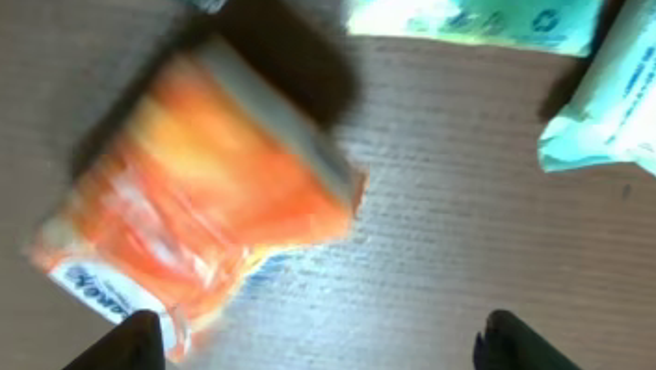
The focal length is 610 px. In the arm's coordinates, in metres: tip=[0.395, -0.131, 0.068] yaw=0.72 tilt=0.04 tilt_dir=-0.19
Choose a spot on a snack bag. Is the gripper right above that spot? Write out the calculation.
Snack bag: at (222, 186)
Spot straight below the gripper: (305, 191)
Error right in the picture ≈ -0.018 m
Error up in the picture ≈ 0.002 m
Picture right, in the arm's axes = (cos(yaw), sin(yaw)) = (cos(0.72), sin(0.72)) = (0.752, 0.659)
Picture up, in the arm's axes = (-sin(yaw), cos(yaw)) = (-0.659, 0.752)
Move = error right × picture right + error up × picture up = -0.018 × (0.752, 0.659) + 0.002 × (-0.659, 0.752) = (-0.015, -0.010) m
Target = tip + move = (0.395, -0.131) + (-0.015, -0.010) = (0.380, -0.141) m
Distance to move = √((-0.015)² + (-0.010)²) = 0.018 m
Lined up (within 0.02 m)? 0.018 < 0.02, so yes
